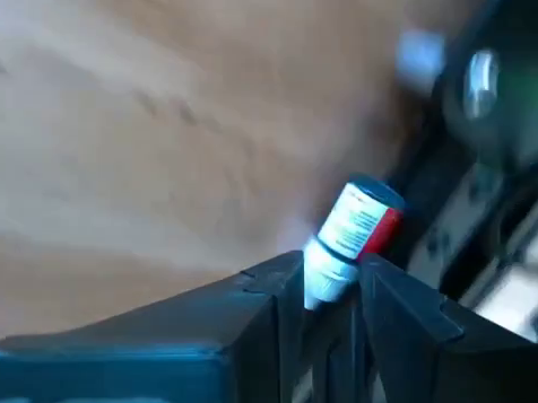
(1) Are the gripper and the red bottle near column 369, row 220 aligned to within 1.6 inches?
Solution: yes
